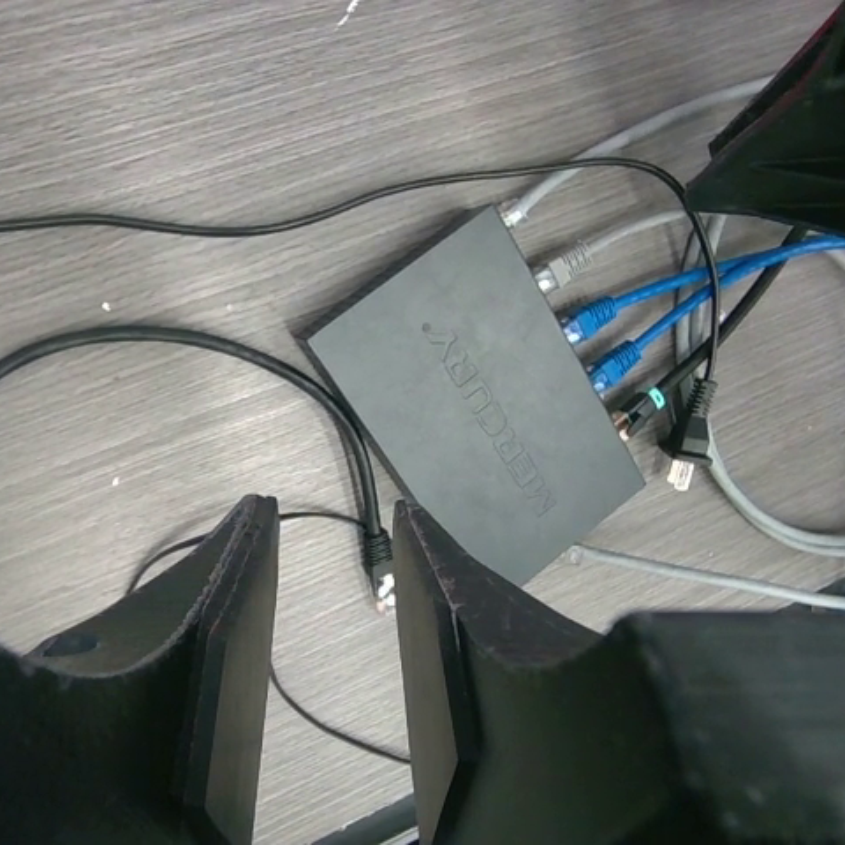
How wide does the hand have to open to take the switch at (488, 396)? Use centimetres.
It measures about 10.0 centimetres.

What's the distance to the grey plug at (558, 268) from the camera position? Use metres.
Looks like 0.313 metres.

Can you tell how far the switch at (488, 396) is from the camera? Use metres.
0.307 metres from the camera.

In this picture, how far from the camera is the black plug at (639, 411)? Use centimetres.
It's roughly 34.0 centimetres from the lens.

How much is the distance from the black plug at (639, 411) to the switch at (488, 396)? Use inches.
The distance is about 3.5 inches.

